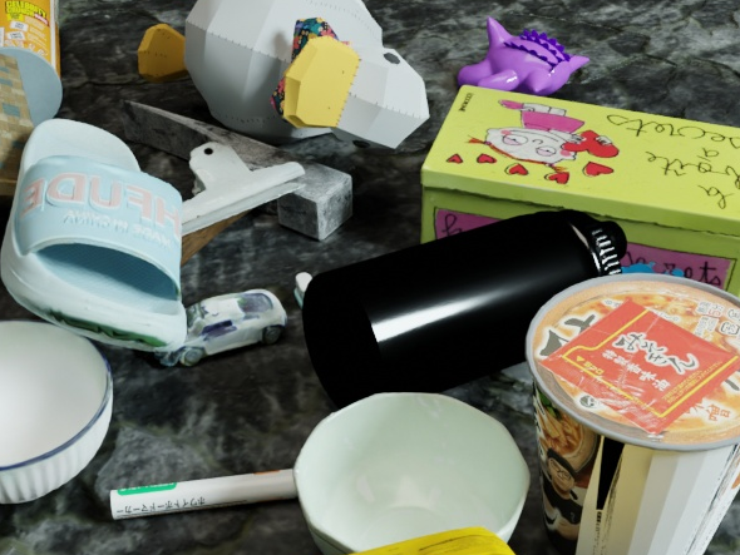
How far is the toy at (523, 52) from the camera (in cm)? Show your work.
Edge pixels: (487, 33), (588, 62)
Real size across the line of sight ≈ 8.7 cm
Apparent size = √((588 − 487)² + (62 − 33)²) = 105 px
Focal length ≈ 1150 px
Distance = focal length × real size / apparent size = 1150 × 8.7 / 105 = 95.3 cm
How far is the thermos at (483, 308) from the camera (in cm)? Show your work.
Edge pixels: (304, 341), (626, 249)
Real size across the line of sight ≈ 20.0 cm
Apparent size = √((626 − 304)² + (341 − 249)²) = 335 px
Distance = focal length × real size / apparent size = 1150 × 20.0 / 335 = 68.7 cm
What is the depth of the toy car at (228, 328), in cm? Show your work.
Edge pixels: (154, 354), (287, 318)
Real size across the line of sight ≈ 8.7 cm
Apparent size = √((287 − 154)² + (354 − 318)²) = 138 px
Distance = focal length × real size / apparent size = 1150 × 8.7 / 138 = 72.5 cm
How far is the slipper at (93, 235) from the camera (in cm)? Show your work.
Edge pixels: (97, 127), (97, 341)
Real size across the line of sight ≈ 13.1 cm
Apparent size = 341 − 127 = 214 px
Distance = focal length × real size / apparent size = 1150 × 13.1 / 214 = 70.4 cm
